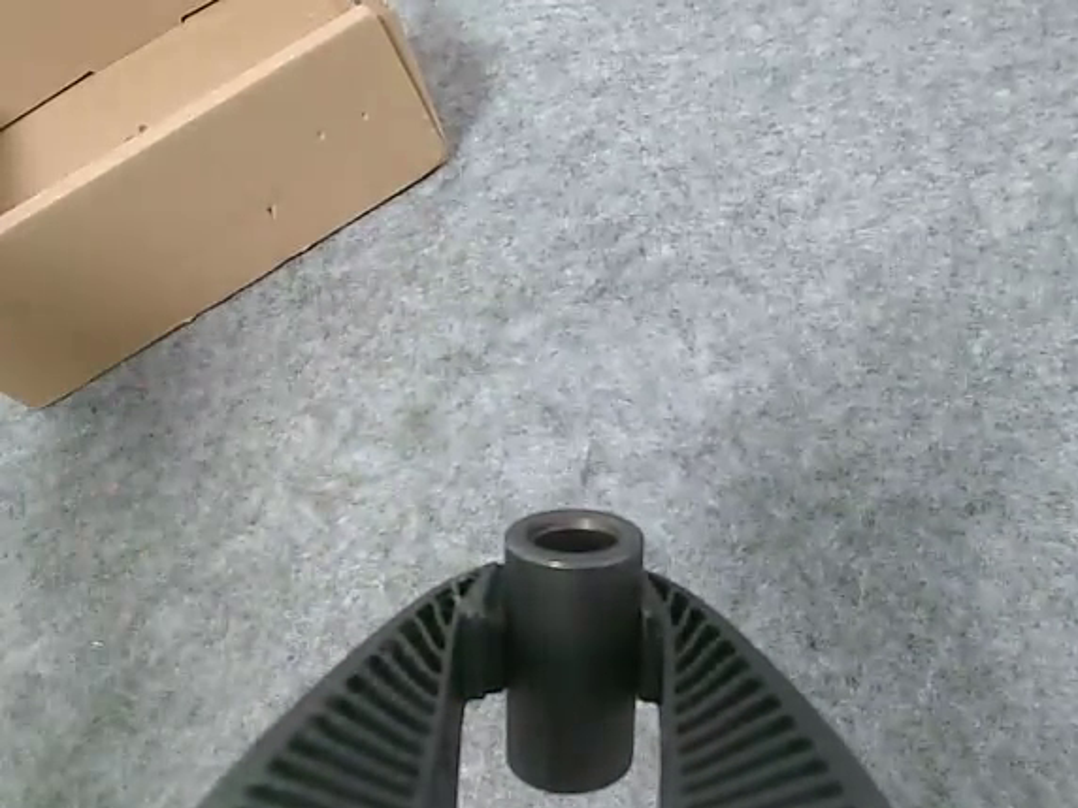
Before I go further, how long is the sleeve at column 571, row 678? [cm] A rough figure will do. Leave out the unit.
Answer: 4
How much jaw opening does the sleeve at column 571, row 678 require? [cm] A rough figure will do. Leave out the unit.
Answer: 2
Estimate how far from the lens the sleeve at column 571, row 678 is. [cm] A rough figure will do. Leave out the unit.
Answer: 12
